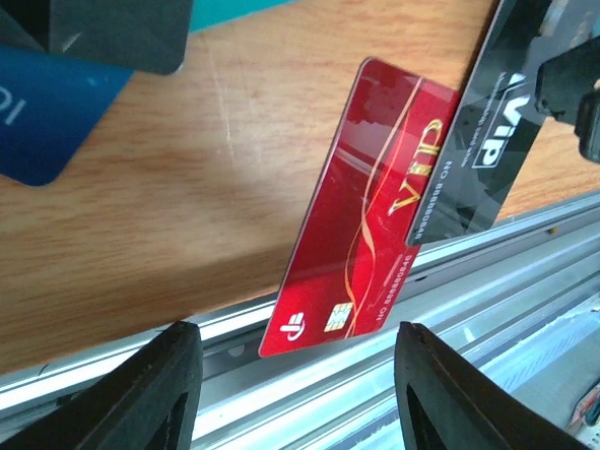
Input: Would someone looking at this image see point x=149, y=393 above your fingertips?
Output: no
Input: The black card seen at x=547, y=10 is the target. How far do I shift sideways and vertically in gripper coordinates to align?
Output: right: 2.7 inches; up: 2.9 inches
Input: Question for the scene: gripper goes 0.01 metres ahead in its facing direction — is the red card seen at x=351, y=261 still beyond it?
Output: yes
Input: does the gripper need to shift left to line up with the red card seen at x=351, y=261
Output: no
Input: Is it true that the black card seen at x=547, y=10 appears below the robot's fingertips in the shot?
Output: no
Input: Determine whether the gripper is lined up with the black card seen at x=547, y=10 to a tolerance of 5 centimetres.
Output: no
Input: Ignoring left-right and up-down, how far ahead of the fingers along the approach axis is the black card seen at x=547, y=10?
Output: 2.1 inches
